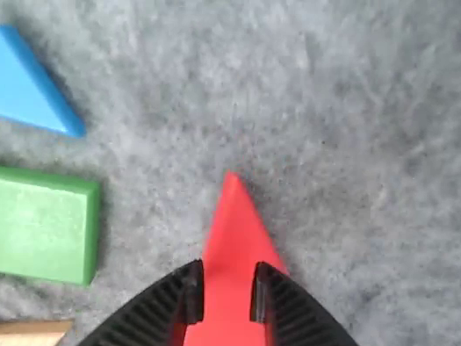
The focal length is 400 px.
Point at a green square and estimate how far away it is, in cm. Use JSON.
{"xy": [38, 217], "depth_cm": 12.5}
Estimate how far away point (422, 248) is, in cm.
13.4
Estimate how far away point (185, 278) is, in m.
0.112
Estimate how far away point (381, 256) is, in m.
0.136
